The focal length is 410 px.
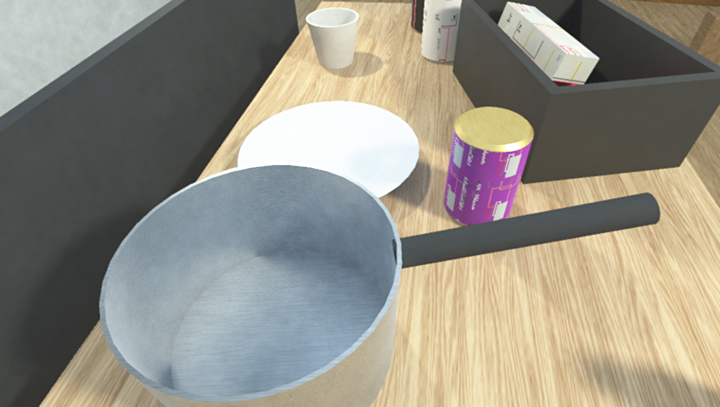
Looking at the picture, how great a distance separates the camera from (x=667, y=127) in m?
0.462

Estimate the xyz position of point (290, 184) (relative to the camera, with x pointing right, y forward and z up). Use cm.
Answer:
(-6.2, 36.8, 1.7)

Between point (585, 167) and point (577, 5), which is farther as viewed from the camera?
point (577, 5)

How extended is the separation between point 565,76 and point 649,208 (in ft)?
0.969

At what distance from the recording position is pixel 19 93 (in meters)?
2.092

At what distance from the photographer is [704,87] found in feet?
1.411

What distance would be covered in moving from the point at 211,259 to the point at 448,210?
251mm

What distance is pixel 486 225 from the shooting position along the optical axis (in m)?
0.280

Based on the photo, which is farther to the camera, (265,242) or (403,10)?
(403,10)

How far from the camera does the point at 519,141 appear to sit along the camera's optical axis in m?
0.374

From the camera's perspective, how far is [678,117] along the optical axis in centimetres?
45.3

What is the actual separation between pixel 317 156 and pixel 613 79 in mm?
436

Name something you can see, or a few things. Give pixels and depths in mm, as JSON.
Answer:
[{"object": "pot", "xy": [290, 284], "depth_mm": 397}, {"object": "can", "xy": [486, 164], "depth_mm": 384}, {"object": "box", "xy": [548, 44], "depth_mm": 514}, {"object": "plate", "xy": [338, 142], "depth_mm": 564}]

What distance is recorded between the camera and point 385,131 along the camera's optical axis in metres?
0.565

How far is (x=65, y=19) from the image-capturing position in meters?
2.228

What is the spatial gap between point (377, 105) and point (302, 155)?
165mm

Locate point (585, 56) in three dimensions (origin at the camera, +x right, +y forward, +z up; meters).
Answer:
(0.268, 0.488, 0.175)

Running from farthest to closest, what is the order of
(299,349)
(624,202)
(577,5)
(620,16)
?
(577,5) → (620,16) → (299,349) → (624,202)
